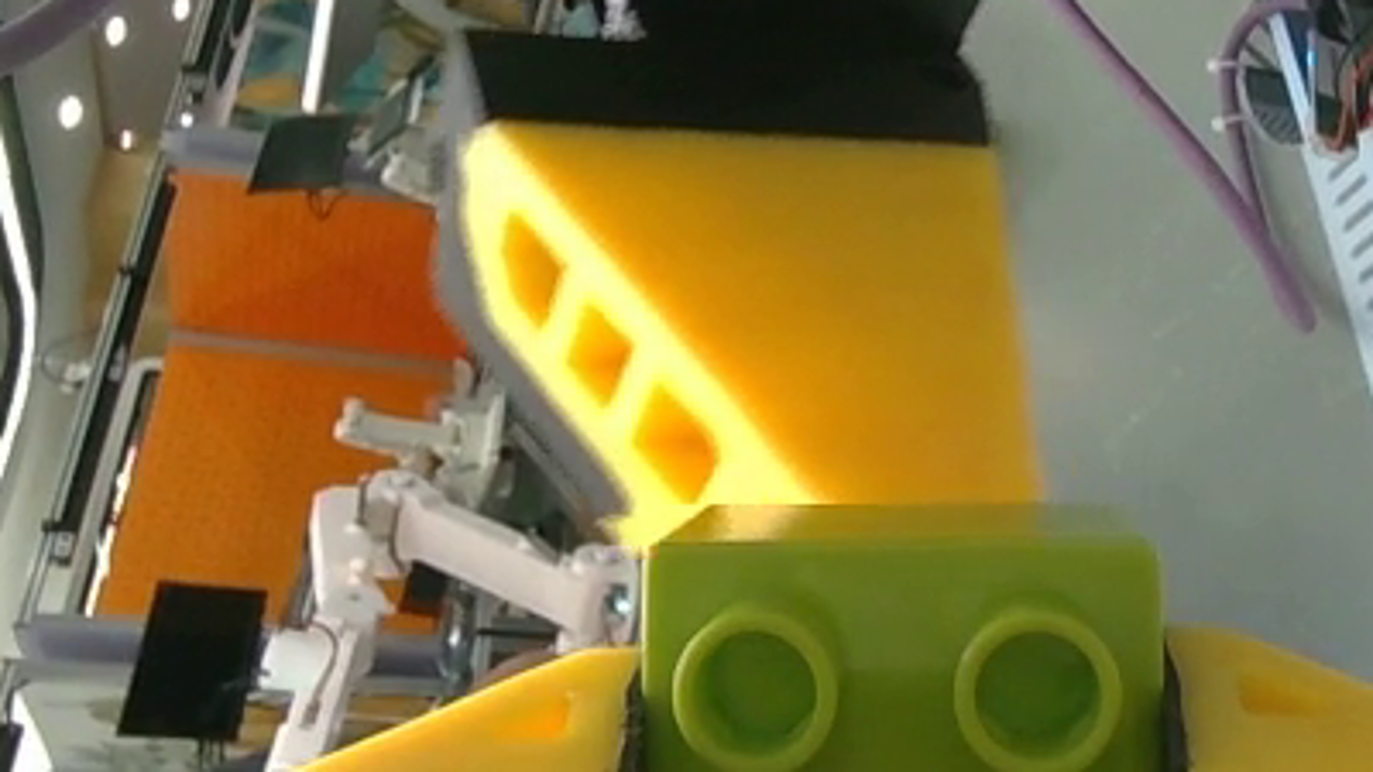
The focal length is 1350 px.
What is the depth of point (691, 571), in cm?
8.1
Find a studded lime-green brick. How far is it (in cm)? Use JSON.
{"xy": [897, 701], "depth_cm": 7.7}
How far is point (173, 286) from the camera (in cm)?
365.7
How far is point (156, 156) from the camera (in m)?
4.42
